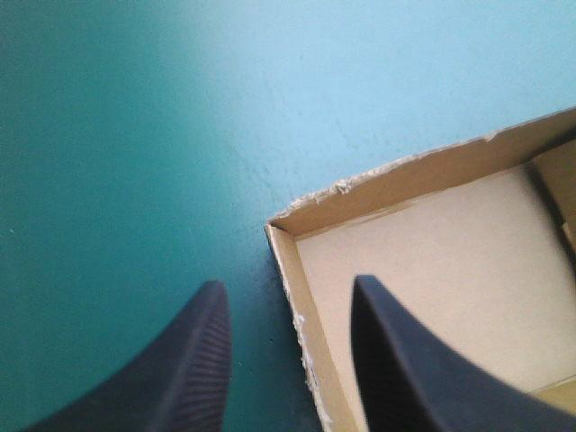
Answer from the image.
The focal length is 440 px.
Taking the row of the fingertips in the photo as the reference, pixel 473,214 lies above it.
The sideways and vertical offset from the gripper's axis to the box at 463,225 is 147 mm right and 83 mm down.
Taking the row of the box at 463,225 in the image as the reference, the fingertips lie below it.
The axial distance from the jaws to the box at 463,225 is 232 mm.
